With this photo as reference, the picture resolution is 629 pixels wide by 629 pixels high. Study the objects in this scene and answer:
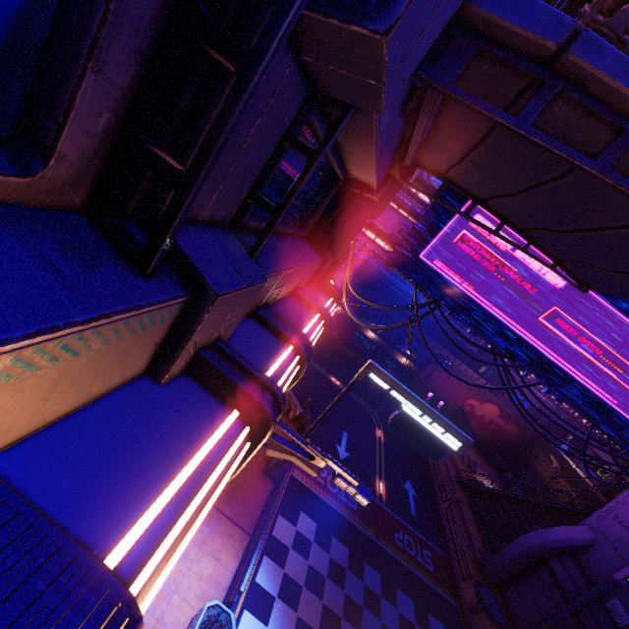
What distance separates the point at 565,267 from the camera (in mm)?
5648

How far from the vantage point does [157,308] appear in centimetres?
159

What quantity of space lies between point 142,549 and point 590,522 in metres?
24.7

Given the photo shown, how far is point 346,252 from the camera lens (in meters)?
6.97

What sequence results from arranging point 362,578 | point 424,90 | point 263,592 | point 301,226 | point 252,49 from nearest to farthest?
point 252,49 → point 424,90 → point 301,226 → point 263,592 → point 362,578

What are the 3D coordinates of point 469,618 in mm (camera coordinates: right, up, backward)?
(7425, -14591, -15086)

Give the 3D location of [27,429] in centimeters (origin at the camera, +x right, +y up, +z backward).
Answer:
(-121, -48, -132)

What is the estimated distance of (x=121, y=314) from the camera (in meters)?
1.34

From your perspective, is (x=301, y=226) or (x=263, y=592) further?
(x=263, y=592)

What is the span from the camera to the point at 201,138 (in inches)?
66.2

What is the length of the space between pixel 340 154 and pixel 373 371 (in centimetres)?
964

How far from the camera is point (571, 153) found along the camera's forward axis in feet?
7.59

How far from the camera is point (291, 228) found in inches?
196

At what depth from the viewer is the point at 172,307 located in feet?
5.68

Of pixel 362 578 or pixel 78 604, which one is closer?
pixel 78 604

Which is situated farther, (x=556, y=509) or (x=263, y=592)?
(x=556, y=509)

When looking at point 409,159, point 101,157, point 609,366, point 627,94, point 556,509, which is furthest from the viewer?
point 556,509

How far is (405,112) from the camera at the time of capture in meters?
3.35

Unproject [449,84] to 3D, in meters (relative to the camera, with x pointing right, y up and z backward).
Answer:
(1.02, 1.73, -2.37)

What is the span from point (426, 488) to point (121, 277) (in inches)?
1031

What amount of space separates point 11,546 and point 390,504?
21.2 metres

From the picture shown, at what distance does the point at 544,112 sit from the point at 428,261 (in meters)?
9.78

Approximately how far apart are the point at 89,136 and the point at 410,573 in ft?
66.2
